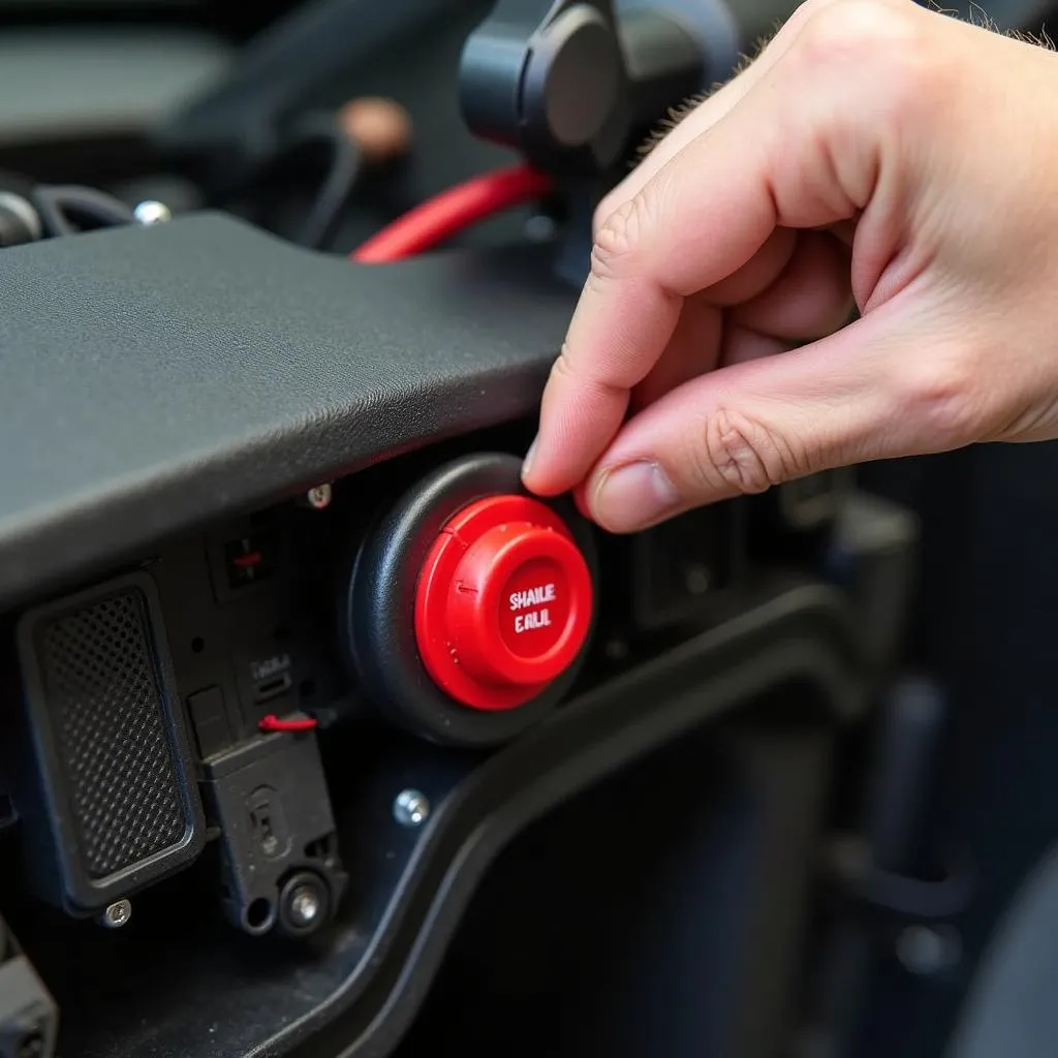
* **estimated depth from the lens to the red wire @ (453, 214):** 48 centimetres
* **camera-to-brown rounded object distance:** 60 centimetres
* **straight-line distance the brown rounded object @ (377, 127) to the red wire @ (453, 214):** 13 centimetres
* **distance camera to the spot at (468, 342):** 41 centimetres
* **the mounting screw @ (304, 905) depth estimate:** 40 centimetres
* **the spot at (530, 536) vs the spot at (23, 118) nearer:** The spot at (530, 536)
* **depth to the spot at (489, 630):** 40 centimetres
